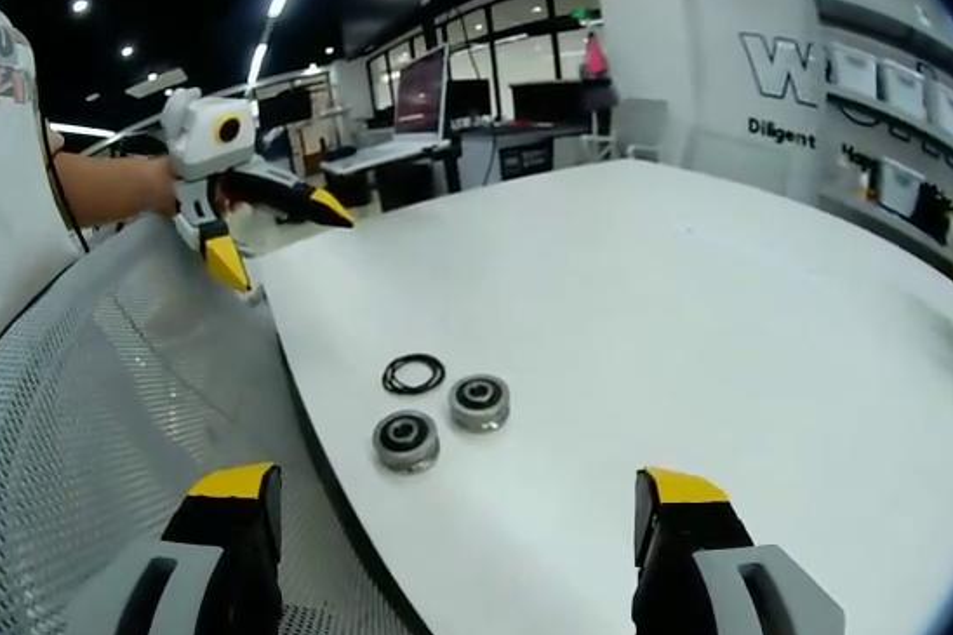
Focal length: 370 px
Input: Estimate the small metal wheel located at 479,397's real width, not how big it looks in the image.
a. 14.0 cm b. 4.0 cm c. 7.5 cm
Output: b. 4.0 cm
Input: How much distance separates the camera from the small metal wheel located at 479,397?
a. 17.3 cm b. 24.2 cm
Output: b. 24.2 cm
